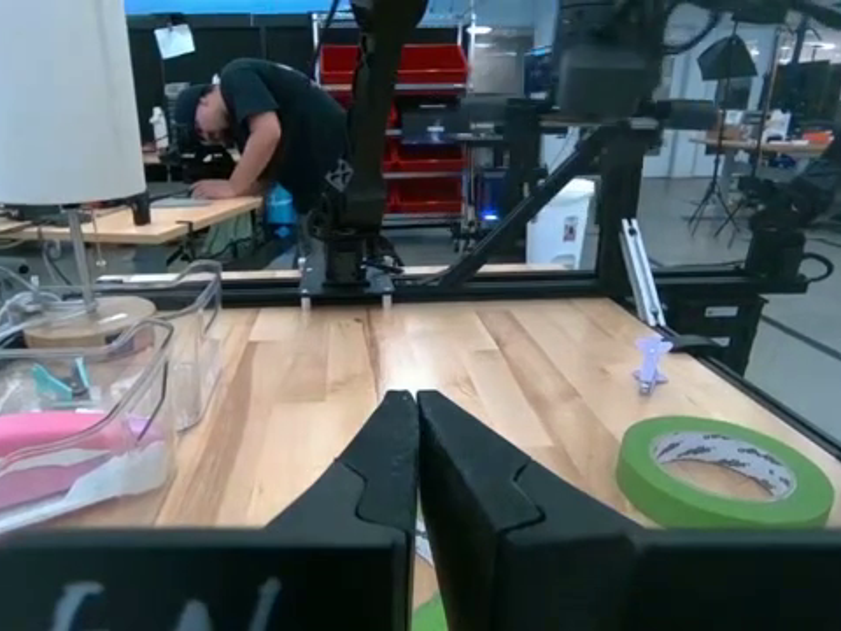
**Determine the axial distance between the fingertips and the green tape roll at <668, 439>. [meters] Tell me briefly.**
0.261 metres in the pointing direction.

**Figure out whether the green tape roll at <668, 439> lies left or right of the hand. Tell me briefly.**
I'm going with right.

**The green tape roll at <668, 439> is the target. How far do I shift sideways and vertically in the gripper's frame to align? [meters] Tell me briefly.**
It's 0.208 metres right and 0.165 metres down.

